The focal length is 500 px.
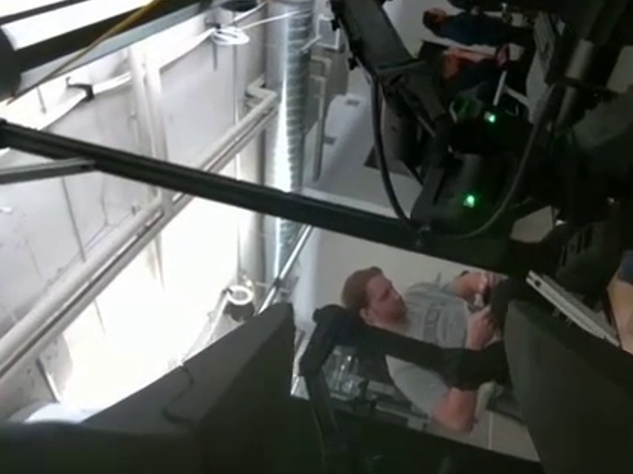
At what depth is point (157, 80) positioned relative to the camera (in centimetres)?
322.5

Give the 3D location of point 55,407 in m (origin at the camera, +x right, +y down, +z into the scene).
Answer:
(-1.631, 1.075, 3.229)

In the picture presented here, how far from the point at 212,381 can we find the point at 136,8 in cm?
215.7

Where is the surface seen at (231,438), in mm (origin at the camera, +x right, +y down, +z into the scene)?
(-11, 27, 67)

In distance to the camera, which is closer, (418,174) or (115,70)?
(418,174)

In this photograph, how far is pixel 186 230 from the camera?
4.384 meters

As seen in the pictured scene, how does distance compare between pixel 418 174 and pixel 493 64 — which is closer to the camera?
pixel 418 174

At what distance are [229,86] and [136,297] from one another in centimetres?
203.7

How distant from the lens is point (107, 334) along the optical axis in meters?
3.728

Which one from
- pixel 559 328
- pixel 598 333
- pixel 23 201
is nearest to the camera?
pixel 559 328

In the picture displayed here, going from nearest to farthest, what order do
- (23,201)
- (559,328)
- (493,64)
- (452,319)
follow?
1. (559,328)
2. (452,319)
3. (23,201)
4. (493,64)

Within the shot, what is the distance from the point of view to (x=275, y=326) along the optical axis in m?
0.092

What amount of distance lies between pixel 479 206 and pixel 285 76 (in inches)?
196.86

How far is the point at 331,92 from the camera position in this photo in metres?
5.400

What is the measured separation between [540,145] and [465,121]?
0.062 meters

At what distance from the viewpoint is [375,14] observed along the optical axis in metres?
0.462

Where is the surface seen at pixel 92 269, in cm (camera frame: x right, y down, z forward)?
(-138.3, 20.0, 318.9)

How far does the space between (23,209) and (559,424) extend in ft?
10.766

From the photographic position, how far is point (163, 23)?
2.139 meters

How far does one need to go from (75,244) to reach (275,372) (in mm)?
3623

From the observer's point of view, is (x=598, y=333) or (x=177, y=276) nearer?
(x=598, y=333)

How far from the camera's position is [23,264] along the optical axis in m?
2.989

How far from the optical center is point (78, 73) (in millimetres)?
2911
